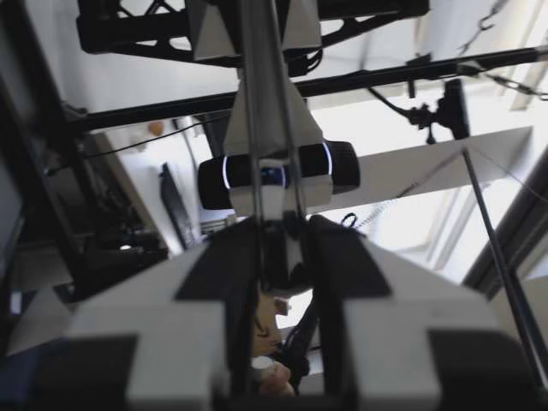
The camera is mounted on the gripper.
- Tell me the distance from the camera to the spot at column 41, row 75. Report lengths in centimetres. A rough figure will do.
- 72 cm
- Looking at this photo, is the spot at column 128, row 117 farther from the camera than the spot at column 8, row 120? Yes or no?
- Yes
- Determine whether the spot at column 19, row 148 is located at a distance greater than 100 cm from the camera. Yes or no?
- No
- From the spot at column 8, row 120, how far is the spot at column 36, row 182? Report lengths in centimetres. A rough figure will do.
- 9 cm
